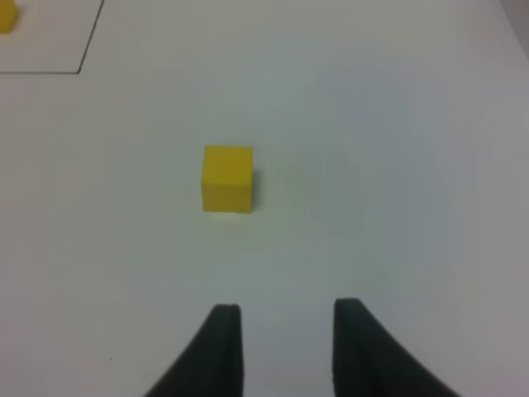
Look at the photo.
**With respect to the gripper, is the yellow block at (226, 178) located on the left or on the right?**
Left.

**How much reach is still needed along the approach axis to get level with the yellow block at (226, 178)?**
0.271 metres.

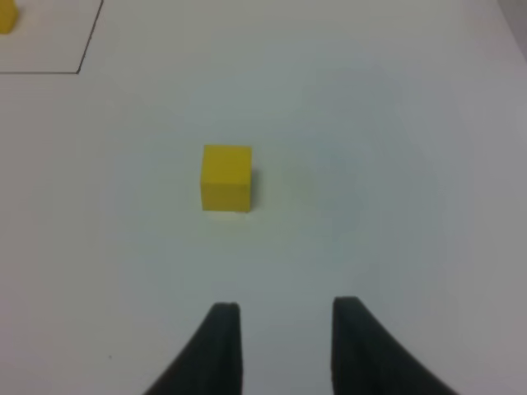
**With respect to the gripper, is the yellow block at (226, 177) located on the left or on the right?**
Left.

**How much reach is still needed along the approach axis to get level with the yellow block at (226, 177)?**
0.271 metres.

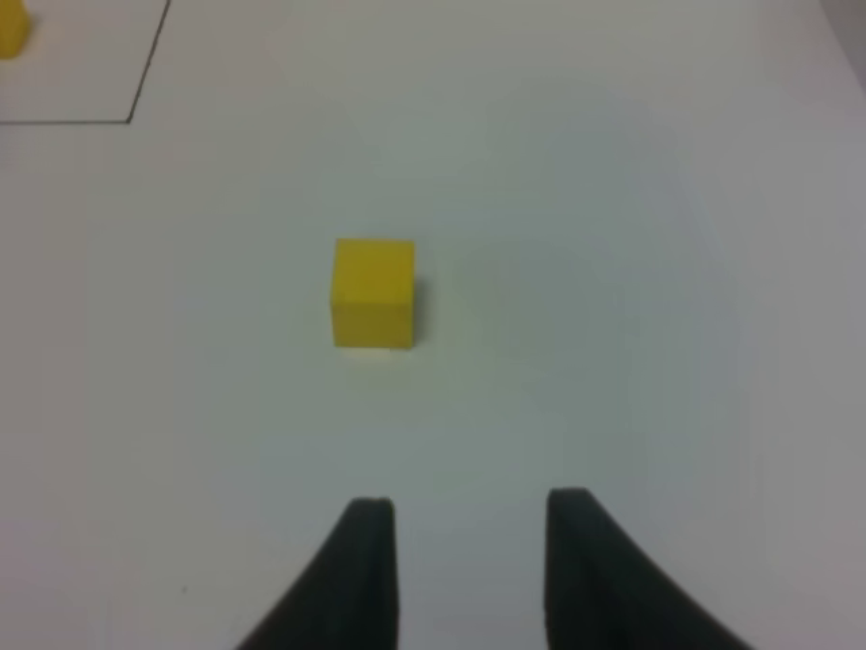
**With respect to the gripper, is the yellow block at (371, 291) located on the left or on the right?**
Left.

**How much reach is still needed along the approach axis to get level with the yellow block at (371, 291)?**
0.271 metres.

